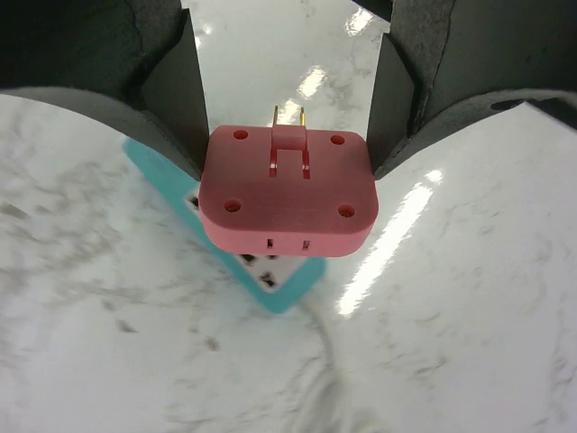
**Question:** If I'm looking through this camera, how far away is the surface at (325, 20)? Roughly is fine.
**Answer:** 11 inches

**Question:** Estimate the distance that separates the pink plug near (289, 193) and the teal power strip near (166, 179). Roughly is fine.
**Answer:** 5 inches

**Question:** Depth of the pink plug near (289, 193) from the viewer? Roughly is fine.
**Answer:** 5 inches

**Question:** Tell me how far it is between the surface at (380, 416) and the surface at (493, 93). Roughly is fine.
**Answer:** 9 inches

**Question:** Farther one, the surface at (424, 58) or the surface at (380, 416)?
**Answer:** the surface at (380, 416)

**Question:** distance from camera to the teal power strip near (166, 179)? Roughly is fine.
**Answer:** 9 inches

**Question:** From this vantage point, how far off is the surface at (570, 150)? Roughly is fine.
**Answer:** 10 inches

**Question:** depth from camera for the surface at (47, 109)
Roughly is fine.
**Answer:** 11 inches

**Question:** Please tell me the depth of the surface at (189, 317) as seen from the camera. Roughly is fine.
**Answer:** 10 inches

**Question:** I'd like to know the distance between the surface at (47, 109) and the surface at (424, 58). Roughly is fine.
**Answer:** 12 inches

